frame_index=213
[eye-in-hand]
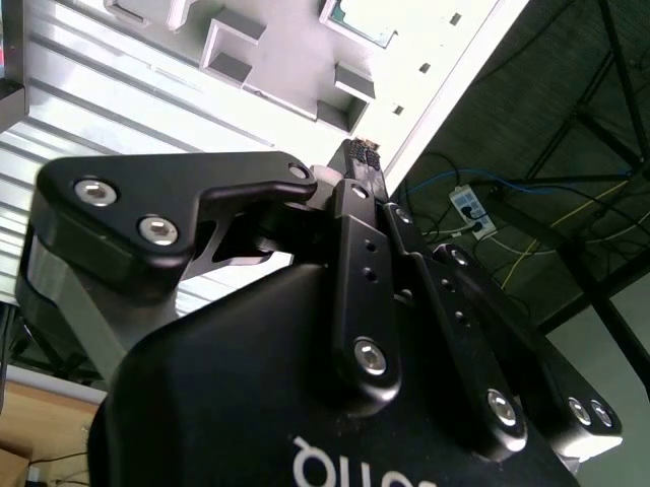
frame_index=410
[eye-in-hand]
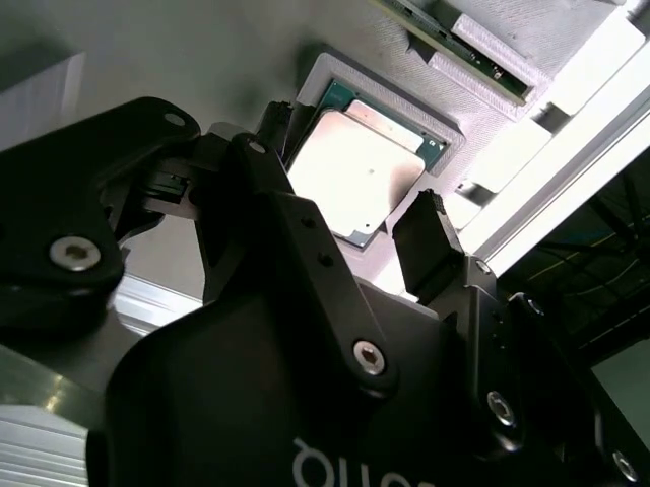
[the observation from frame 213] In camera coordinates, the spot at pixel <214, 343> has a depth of 6.6 centimeters.
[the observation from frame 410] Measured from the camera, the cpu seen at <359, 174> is 14.4 centimeters away.
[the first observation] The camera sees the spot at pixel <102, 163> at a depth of 8.1 centimeters.
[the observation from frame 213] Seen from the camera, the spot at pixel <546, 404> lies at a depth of 9.6 centimeters.
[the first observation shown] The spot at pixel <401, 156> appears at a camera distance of 37.4 centimeters.
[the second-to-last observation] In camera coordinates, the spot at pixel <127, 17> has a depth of 26.9 centimeters.
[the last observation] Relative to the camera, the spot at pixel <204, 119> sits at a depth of 14.6 centimeters.
